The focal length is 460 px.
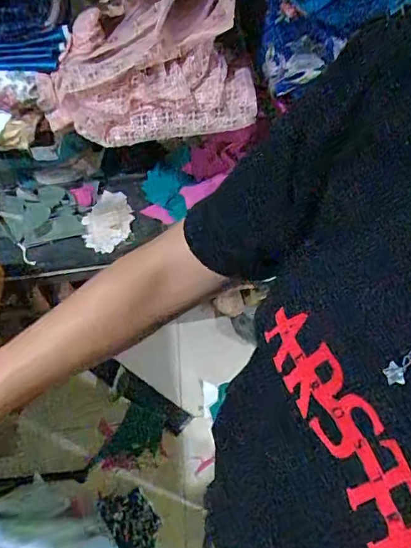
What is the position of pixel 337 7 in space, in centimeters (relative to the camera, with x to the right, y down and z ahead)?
(16.8, -34.1, 57.2)

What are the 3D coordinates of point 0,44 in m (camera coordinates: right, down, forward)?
(-0.302, -0.339, 0.672)

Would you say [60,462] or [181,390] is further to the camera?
[181,390]

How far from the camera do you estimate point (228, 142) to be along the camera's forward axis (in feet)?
3.283

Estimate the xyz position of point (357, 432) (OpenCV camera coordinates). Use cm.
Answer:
(6.8, 7.1, 20.8)

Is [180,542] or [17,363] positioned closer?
[17,363]

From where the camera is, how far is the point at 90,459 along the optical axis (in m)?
1.261

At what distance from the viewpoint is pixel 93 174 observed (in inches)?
40.68

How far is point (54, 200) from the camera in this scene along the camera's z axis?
95.6 cm

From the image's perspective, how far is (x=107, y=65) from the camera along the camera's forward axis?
66.0cm

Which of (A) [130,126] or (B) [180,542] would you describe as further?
(B) [180,542]

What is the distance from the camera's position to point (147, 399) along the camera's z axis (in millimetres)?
1373

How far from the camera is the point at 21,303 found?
0.907 m

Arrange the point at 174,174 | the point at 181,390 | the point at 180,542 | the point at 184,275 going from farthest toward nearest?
the point at 181,390
the point at 180,542
the point at 174,174
the point at 184,275

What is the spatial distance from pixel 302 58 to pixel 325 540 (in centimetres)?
60.1

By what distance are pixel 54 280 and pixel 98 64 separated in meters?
0.429

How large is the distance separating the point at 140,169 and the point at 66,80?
1.288 ft

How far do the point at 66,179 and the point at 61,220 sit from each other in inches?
5.32

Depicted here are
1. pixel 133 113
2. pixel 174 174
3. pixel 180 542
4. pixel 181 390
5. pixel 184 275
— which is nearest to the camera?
pixel 184 275

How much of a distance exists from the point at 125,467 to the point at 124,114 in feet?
3.092

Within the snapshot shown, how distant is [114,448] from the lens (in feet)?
4.217

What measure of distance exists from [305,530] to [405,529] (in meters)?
0.271

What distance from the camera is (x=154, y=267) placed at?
379mm
